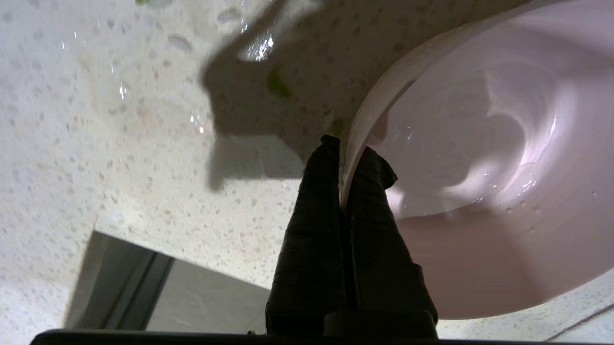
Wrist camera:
Q1. Distance of point (71, 25) from the lens?
A1. about 117 millimeters

Q2. Which of the two, point (67, 164) or point (77, 282), is further from the camera?
A2. point (77, 282)

Q3. Estimate the camera's range to point (32, 55).
A3. about 122 millimeters

Q4. Camera-to-pale pink bowl at (479, 143) range?
A4. about 156 millimeters

